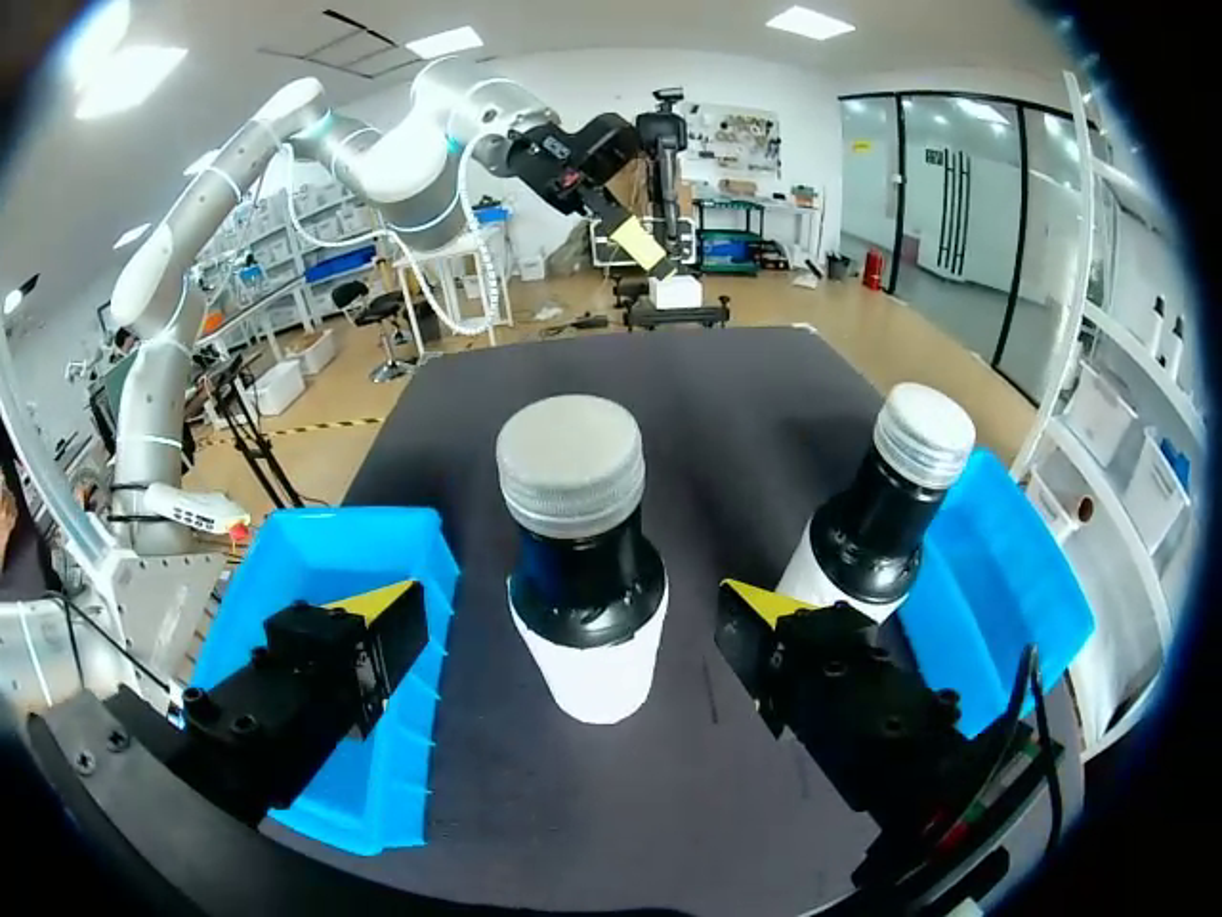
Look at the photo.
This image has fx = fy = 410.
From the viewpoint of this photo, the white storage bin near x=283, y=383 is 2078 mm away.
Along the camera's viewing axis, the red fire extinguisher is 2964 mm out.
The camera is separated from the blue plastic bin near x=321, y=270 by 3127 mm.
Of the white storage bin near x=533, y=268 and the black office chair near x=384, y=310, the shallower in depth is the black office chair.
